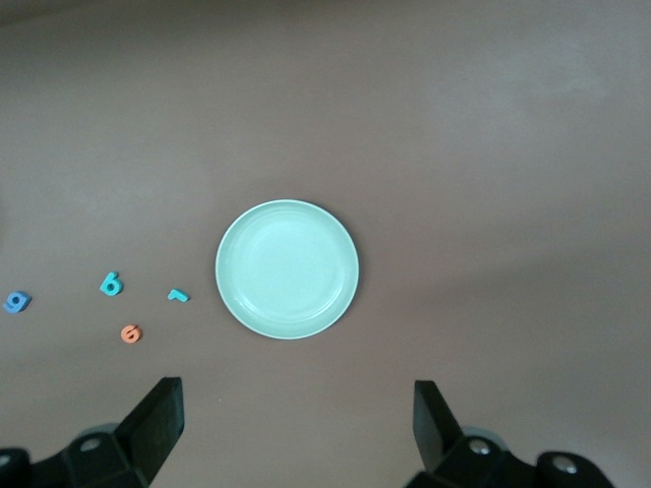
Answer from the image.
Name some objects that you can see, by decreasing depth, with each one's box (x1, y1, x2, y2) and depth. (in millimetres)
blue number: [3, 291, 32, 314]; 579 mm
blue number: [168, 289, 190, 302]; 574 mm
blue number: [100, 271, 123, 297]; 573 mm
turquoise plate: [216, 199, 359, 340]; 572 mm

